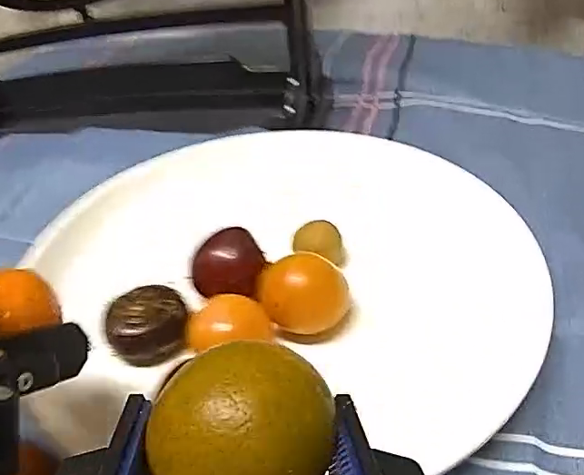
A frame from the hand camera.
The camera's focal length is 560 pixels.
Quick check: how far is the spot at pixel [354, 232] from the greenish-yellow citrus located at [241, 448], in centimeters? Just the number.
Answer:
22.5
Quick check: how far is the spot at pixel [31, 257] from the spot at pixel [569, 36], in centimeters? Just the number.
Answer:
101.3
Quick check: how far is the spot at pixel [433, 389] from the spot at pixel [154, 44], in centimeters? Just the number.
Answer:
56.6
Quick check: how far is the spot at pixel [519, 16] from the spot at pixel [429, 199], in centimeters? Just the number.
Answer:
82.0
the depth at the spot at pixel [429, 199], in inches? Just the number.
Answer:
12.1
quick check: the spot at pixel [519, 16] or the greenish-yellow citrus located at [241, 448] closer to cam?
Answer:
greenish-yellow citrus located at [241, 448]
